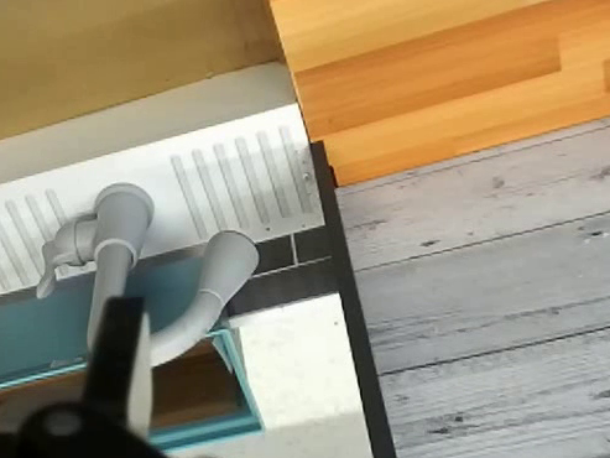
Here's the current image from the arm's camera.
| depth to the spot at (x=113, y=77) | 781 mm |
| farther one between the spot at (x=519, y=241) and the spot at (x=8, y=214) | the spot at (x=8, y=214) |
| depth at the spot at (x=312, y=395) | 794 mm |
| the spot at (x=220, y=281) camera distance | 717 mm |
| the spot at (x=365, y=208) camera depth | 751 mm |
